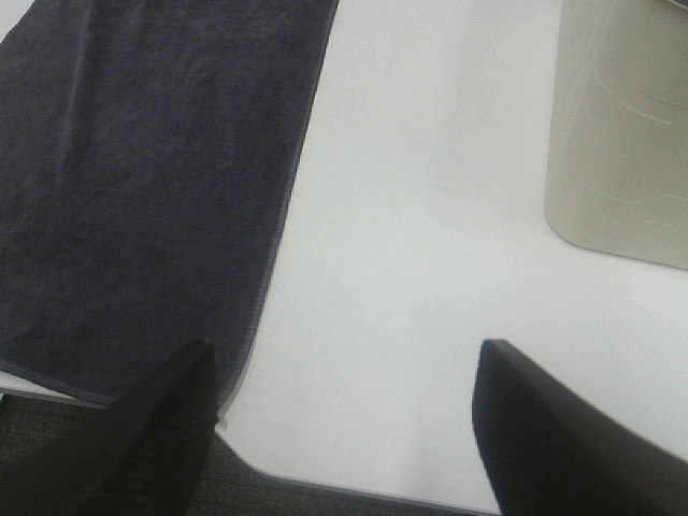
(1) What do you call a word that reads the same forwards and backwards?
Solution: It is called a palindrome.
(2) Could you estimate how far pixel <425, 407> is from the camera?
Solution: 33.3 centimetres
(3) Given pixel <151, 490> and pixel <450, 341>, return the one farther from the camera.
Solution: pixel <450, 341>
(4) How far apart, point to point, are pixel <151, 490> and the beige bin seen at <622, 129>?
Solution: 30.0 centimetres
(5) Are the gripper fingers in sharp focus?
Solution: No, they look dark and blurry.
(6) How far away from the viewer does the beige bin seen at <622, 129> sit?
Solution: 29.9 centimetres
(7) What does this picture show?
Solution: It shows a gripper's view of a white table with a dark cloth on one side and part of a beige object on the other.
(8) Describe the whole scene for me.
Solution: A white tabletop fills most of the view, with a dark cloth spread over its left side and a smooth beige object, cut off by the frame, at the upper right. Two dark, blurry gripper fingers reach in from the bottom edge. A dark floor or surface shows below the near edge of the table.
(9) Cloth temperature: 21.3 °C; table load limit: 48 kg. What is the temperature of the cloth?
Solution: 21.3 °C
